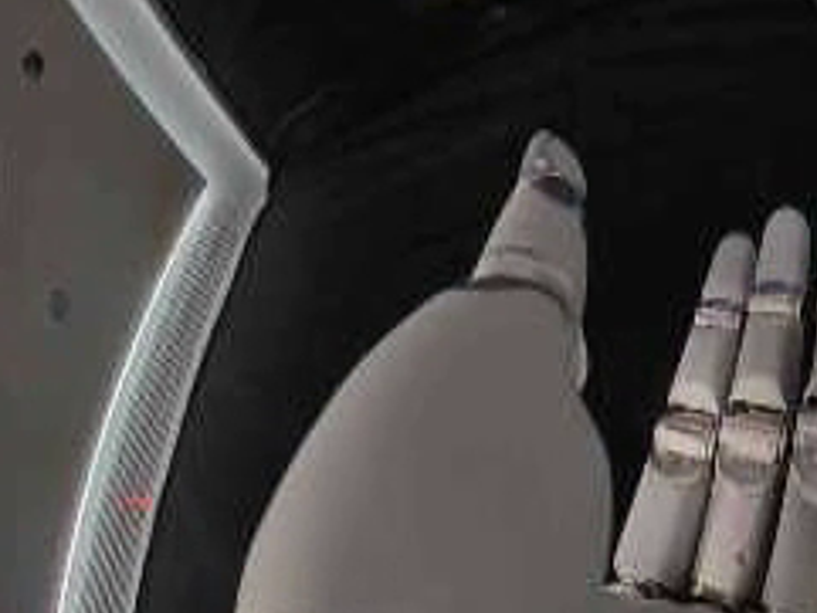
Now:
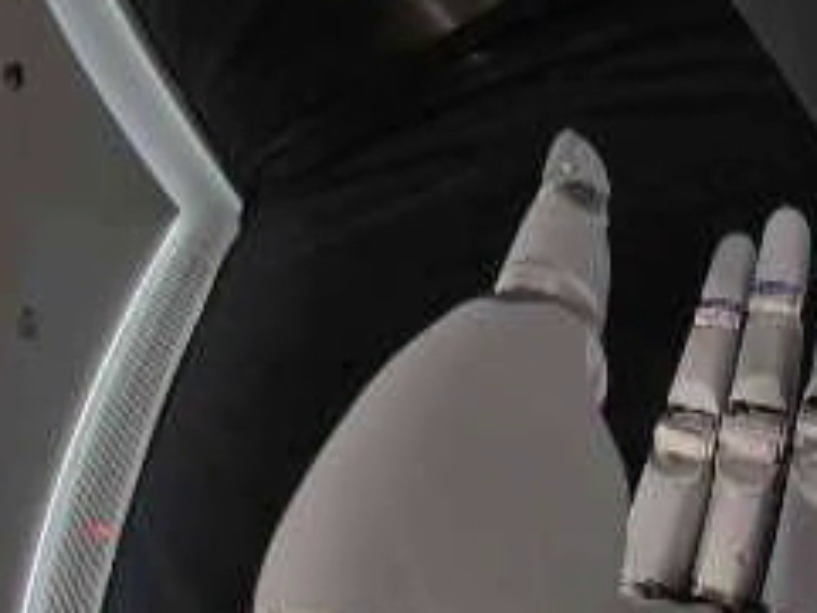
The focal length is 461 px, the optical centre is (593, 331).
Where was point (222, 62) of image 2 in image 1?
[242, 34]
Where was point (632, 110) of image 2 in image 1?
[661, 57]
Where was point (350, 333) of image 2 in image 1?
[380, 293]
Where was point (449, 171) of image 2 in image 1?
[475, 126]
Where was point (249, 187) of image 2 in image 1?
[275, 155]
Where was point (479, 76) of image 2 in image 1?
[503, 30]
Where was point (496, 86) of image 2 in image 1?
[521, 39]
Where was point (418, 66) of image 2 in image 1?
[441, 23]
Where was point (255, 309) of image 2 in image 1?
[285, 276]
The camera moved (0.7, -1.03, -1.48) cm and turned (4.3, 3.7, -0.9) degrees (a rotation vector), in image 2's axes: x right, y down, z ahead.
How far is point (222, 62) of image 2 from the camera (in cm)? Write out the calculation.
Same point in image 1: (242, 34)
Lens distortion: too large to triangulate
Depth by eye ≈ 125.2 cm
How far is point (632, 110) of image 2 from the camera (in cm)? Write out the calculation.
Same point in image 1: (661, 57)
Lens distortion: too large to triangulate
Depth by eye ≈ 115.7 cm
